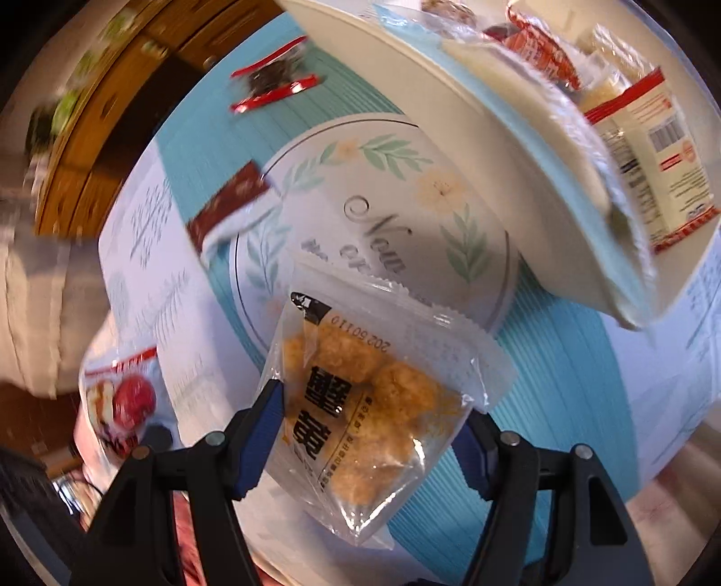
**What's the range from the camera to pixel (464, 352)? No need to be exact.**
4 inches

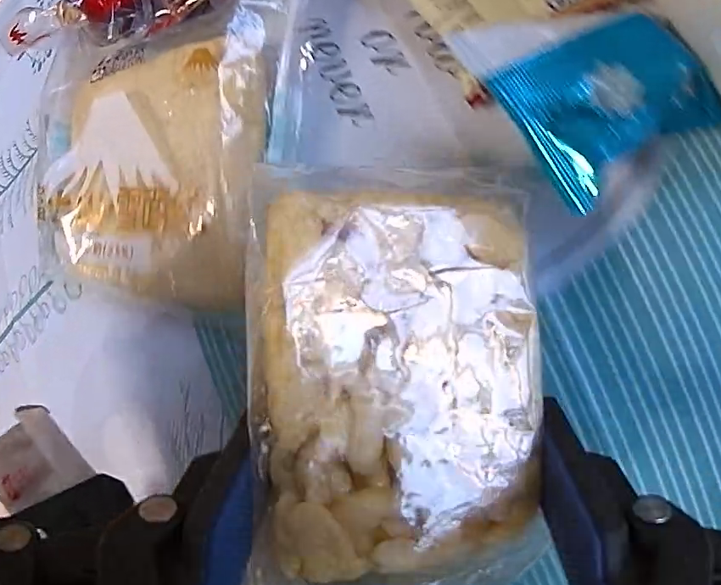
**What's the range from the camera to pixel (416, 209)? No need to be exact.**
4 inches

